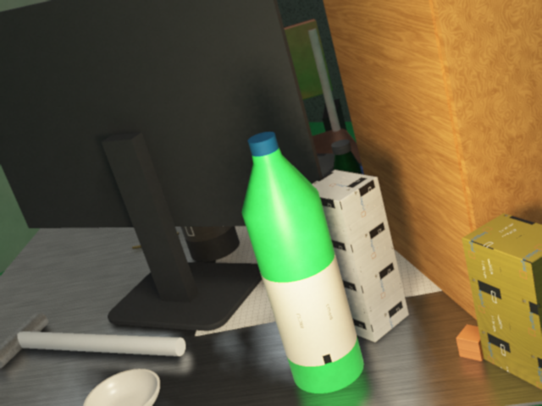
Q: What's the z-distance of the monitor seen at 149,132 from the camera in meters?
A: 1.066 m.
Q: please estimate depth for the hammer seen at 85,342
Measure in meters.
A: 1.113 m.
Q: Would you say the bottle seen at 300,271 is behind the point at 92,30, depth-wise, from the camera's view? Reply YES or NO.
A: NO.
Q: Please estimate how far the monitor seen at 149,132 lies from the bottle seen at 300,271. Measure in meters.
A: 0.353 m.
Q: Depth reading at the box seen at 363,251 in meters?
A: 0.921 m.
